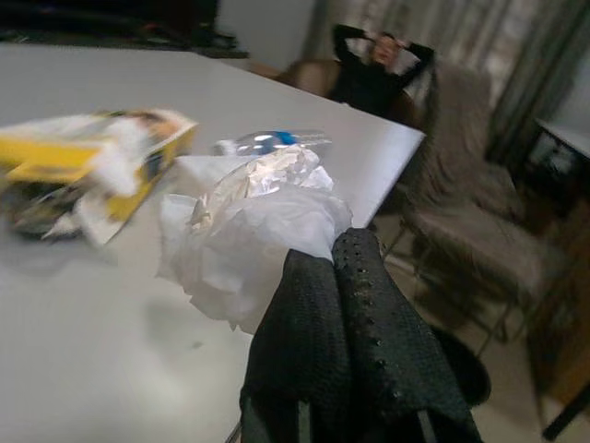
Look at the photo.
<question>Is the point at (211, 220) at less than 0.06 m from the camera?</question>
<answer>no</answer>
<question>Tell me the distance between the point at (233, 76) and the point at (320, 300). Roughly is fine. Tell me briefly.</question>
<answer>Just about 0.86 m.</answer>
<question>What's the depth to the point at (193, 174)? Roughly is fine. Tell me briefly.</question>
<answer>Around 0.33 m.</answer>
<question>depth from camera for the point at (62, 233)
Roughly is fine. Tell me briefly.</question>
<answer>It's about 0.26 m away.</answer>
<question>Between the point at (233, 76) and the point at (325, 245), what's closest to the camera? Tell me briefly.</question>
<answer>Going with the point at (325, 245).</answer>
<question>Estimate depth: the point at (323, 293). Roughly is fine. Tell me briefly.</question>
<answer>The camera is 0.07 m from the point at (323, 293).</answer>
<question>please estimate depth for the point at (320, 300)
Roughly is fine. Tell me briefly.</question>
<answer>The camera is 0.07 m from the point at (320, 300).</answer>
